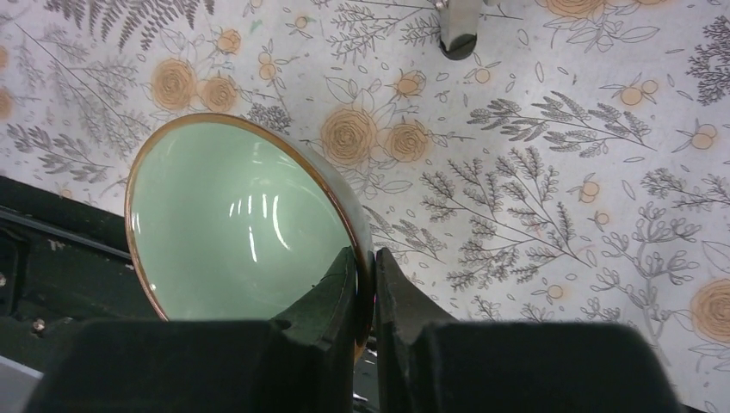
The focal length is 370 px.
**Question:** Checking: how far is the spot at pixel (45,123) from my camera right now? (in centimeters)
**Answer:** 31.4cm

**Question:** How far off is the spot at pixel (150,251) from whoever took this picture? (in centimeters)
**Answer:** 17.1cm

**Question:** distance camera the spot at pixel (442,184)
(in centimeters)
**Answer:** 25.1cm

